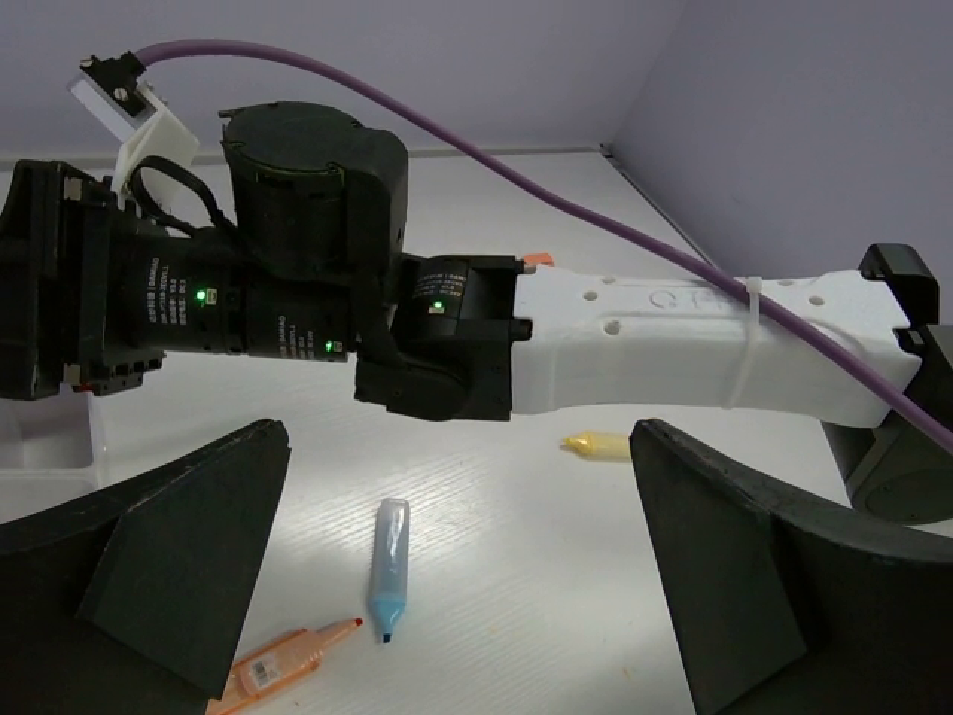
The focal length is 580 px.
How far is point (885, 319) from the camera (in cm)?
25.1
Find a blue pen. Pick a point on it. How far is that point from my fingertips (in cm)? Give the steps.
Where the fingertips would meet: at (457, 429), depth ~ 14.9 cm
Blue pen: at (389, 566), depth ~ 41.2 cm
Ahead = object depth - fingertip depth = 41.2 - 14.9 = 26.3 cm
Right of the fingertips ~ -5.9 cm
Down from the fingertips ~ 12.6 cm
Total distance = sqrt(ahead**2 + right**2 + down**2) = sqrt(26.3**2 + (-5.9)**2 + 12.6**2) = 29.8 cm
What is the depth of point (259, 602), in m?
0.378
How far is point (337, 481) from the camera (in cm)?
44.9
